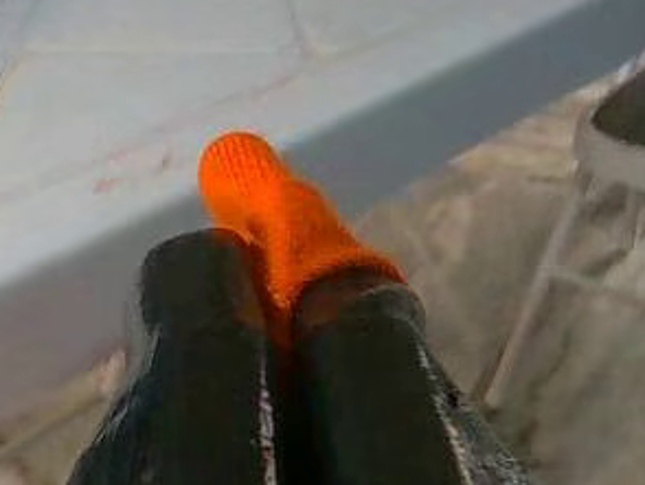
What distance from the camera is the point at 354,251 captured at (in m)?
0.090

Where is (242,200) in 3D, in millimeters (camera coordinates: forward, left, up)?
(102, 9, 5)

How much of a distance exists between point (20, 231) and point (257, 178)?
0.471 feet

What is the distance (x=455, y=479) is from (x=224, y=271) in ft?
0.096

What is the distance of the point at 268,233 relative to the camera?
0.304ft

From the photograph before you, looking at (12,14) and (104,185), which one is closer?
(104,185)

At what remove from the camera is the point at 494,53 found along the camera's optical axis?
337 millimetres

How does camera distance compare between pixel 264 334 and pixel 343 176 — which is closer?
pixel 264 334

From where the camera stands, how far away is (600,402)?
1.207 meters

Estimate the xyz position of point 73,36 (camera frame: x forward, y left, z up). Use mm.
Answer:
(337, 97, 80)

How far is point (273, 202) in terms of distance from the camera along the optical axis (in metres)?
0.097

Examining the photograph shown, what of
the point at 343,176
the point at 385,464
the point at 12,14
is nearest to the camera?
the point at 385,464

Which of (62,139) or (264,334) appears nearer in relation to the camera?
(264,334)

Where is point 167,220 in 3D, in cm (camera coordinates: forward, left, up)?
(24.1, 4.3, 0.6)

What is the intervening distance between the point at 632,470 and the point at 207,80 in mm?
963

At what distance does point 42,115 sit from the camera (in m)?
0.282

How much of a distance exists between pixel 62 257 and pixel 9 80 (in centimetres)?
10.9

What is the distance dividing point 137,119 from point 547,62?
6.86 inches

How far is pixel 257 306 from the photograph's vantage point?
0.262 ft

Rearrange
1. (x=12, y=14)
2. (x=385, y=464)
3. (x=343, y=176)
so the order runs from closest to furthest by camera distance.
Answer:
1. (x=385, y=464)
2. (x=343, y=176)
3. (x=12, y=14)

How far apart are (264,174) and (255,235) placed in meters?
0.011

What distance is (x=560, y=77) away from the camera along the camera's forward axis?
378mm

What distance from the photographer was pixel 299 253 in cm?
9.0
